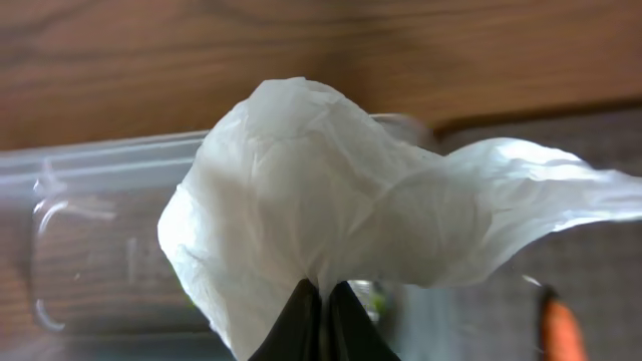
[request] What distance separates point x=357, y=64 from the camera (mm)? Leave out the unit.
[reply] 260
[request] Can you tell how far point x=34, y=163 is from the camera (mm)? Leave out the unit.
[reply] 280
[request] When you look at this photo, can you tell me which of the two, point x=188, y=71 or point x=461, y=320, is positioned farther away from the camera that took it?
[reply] point x=188, y=71
